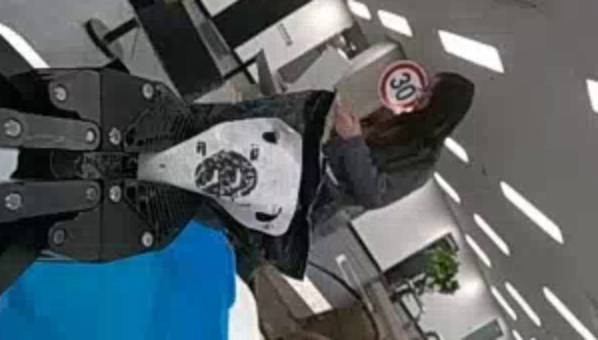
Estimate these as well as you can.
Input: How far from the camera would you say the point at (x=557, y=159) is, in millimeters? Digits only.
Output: 3872
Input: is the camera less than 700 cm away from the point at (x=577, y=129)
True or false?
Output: true
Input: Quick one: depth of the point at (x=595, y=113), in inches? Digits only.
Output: 115.1
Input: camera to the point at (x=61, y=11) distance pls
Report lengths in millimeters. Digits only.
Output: 2926
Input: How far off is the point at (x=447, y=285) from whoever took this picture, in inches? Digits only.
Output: 331.7
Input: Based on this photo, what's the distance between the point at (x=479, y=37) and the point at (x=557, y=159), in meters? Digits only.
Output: 1.371
